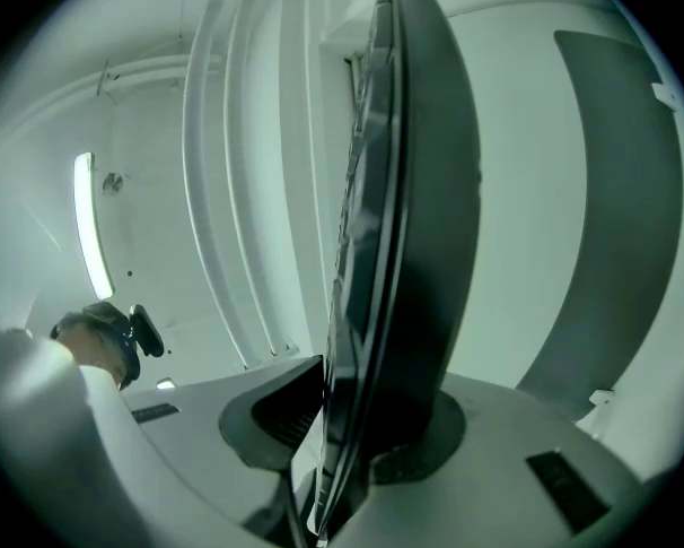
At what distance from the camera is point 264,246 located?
2.614 ft

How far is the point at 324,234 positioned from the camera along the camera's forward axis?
75.5 centimetres

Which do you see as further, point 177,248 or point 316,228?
point 177,248

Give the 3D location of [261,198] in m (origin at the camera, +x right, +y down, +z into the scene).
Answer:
(-0.376, -0.355, 0.716)

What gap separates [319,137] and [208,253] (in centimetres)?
69.4

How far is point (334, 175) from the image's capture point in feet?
2.223

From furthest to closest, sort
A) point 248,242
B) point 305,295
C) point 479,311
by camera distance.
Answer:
point 305,295
point 248,242
point 479,311

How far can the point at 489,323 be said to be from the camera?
0.519m

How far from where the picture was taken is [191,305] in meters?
1.327

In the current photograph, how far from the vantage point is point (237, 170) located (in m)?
0.609

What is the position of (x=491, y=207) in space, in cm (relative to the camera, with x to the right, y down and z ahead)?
(46.5, -20.5, 41.6)

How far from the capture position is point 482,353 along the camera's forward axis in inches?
21.99

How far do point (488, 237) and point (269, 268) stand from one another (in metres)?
0.939

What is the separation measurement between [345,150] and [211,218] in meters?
0.664

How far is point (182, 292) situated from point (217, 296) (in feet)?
3.398

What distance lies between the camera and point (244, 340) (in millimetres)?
849

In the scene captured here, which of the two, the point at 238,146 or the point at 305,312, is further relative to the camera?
the point at 305,312

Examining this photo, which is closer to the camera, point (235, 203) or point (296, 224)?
point (235, 203)

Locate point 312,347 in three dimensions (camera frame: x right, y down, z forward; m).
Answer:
(-0.196, 0.488, 1.076)

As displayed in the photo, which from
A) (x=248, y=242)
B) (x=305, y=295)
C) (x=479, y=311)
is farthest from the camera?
(x=305, y=295)

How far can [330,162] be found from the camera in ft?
2.119

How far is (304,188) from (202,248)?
1.784 ft

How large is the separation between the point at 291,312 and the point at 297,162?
0.828 metres
